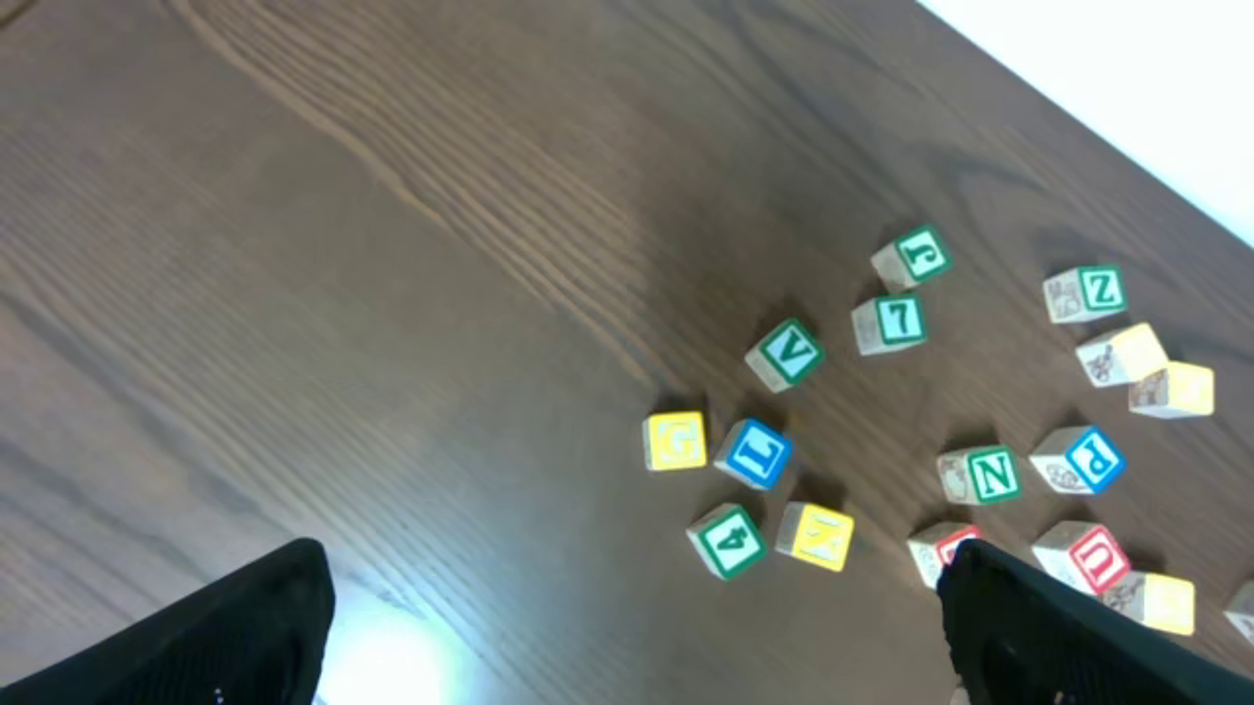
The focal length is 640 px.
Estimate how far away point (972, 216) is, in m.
0.43
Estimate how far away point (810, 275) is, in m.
0.41
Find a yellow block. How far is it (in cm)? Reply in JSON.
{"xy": [673, 429], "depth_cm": 35.3}
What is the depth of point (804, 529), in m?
0.35
